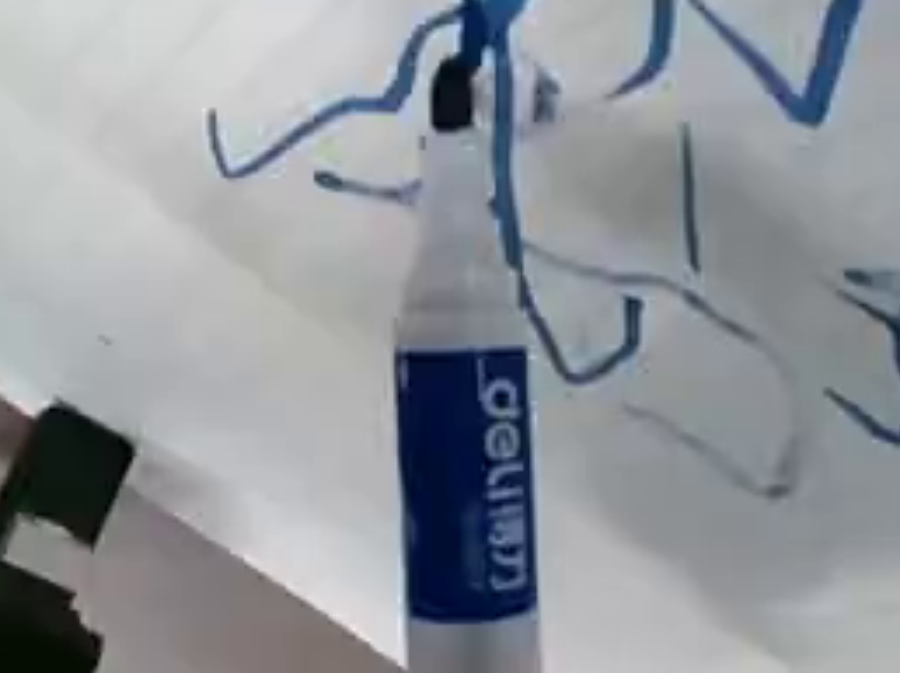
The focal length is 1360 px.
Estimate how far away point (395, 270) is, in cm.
17.8
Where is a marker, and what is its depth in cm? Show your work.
Location: (462, 333)
Edges: (405, 645), (534, 640)
Size in the image = sqrt((534 - 405)**2 + (645 - 640)**2) = 129 px
Real size ~ 1.3 cm
Distance = focal length * real size / size in the image = 1360 * 1.3 / 129 = 13.7 cm
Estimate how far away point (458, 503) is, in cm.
13.2
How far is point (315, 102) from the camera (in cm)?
15.4
